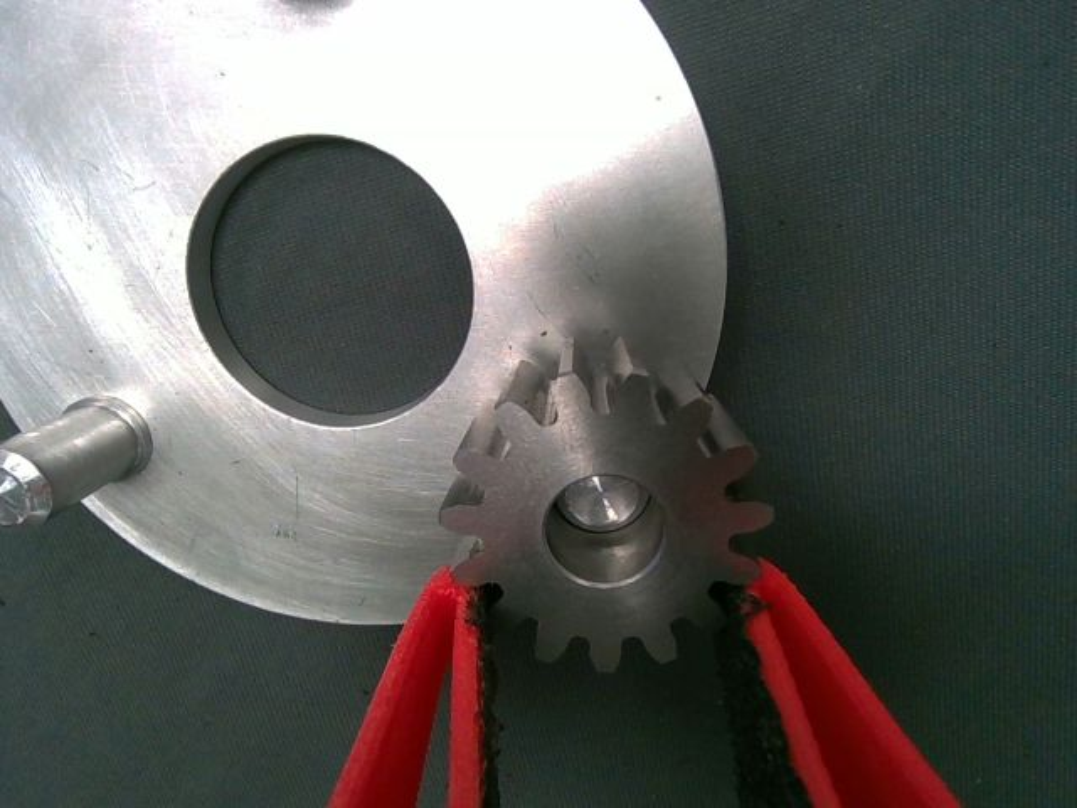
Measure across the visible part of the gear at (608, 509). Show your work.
Physical size ≈ 3.9 cm
Endpoints: (500, 401), (716, 618)
Apparent size = √((716 − 500)² + (618 − 401)²) = 306 px
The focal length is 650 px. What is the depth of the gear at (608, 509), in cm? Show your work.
Distance = focal length × physical size ÷ apparent size = 650 × 3.9 ÷ 306 = 8.3 cm
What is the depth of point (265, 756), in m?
0.150
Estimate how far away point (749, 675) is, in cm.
7.4
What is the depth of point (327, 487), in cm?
12.4
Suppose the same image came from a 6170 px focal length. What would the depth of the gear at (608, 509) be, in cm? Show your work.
Distance = focal length × physical size ÷ apparent size = 6170 × 3.9 ÷ 306 = 78.6 cm
